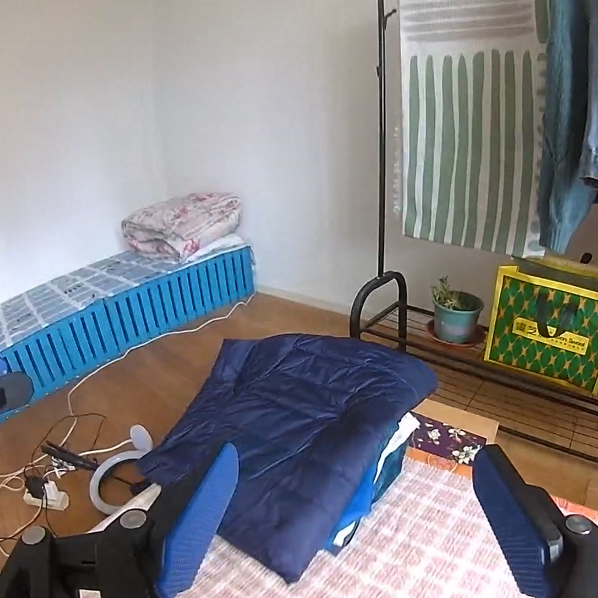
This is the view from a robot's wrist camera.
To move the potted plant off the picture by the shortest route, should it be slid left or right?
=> right
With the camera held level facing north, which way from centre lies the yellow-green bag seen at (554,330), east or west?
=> east
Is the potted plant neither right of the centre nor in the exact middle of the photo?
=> no
